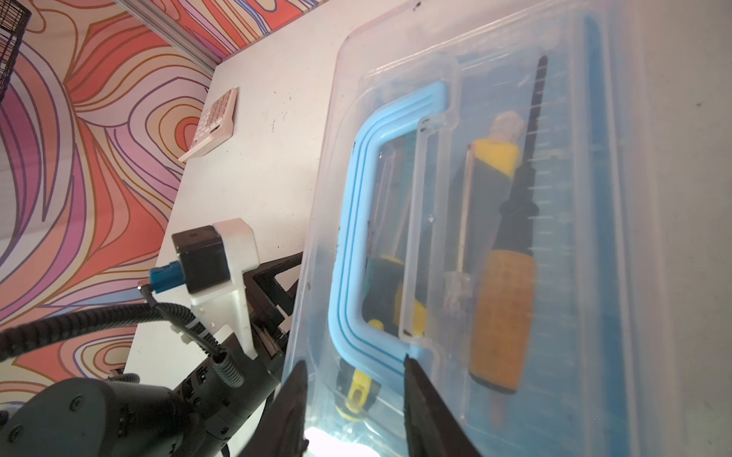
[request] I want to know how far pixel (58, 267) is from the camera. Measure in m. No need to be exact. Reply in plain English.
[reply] From the lens, pixel (58, 267) is about 0.50 m away.
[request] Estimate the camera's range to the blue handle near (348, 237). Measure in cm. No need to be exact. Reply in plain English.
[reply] Along the camera's viewing axis, the blue handle near (348, 237) is 13 cm out.
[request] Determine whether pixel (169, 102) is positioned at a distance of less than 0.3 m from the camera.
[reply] No
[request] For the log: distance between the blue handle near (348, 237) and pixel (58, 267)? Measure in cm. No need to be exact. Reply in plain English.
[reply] Measured in 3D, the distance from the blue handle near (348, 237) to pixel (58, 267) is 68 cm.
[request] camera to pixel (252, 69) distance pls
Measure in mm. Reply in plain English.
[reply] Relative to the camera, pixel (252, 69) sits at a depth of 530 mm.
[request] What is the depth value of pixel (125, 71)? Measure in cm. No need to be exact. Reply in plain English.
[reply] The z-distance from the camera to pixel (125, 71) is 56 cm.
